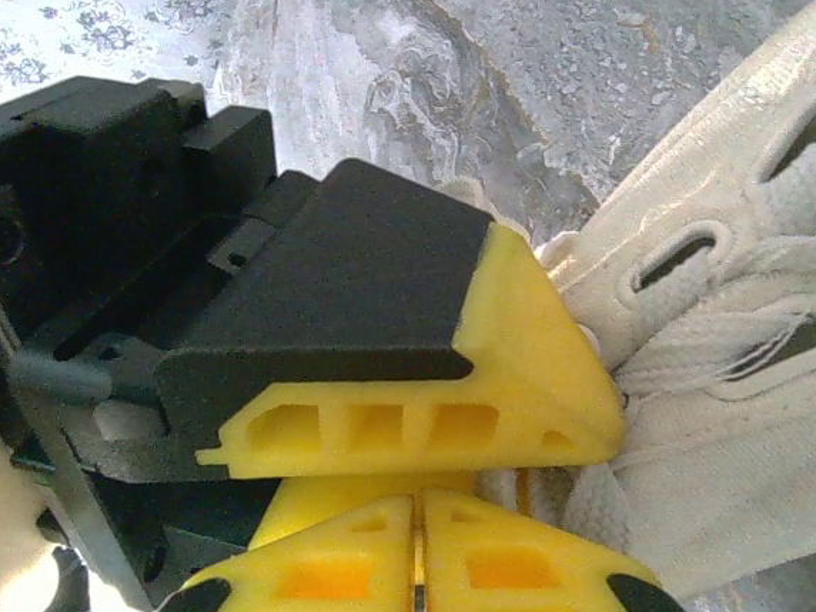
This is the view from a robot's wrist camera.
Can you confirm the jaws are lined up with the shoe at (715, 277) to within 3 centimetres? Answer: No
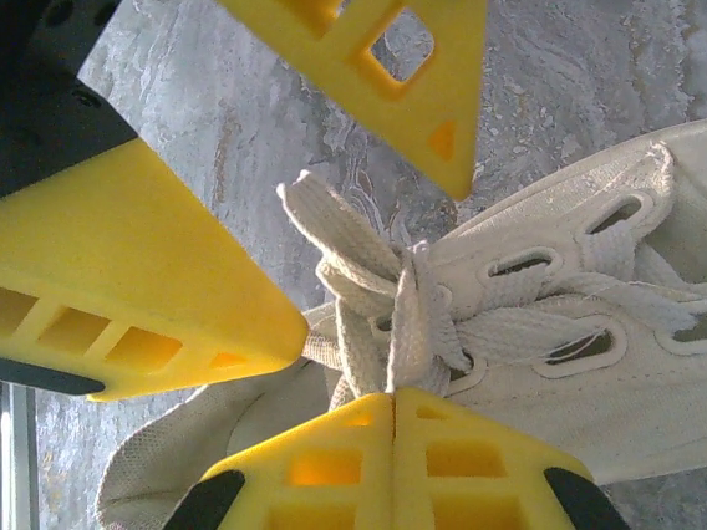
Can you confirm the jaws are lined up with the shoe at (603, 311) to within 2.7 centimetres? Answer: No
